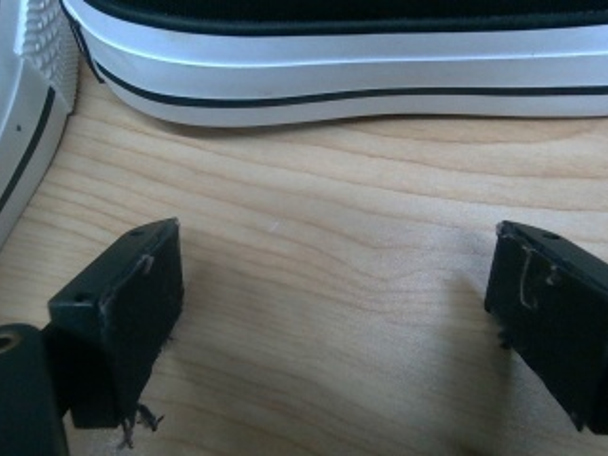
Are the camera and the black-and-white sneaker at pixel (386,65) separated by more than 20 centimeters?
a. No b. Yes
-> a
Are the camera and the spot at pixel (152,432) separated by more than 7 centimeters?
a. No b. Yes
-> b
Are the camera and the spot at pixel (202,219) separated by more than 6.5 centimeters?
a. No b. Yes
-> b
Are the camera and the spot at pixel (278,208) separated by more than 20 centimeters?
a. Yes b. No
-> b
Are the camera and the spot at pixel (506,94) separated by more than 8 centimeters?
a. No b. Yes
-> b
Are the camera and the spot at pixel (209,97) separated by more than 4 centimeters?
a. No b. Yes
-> b
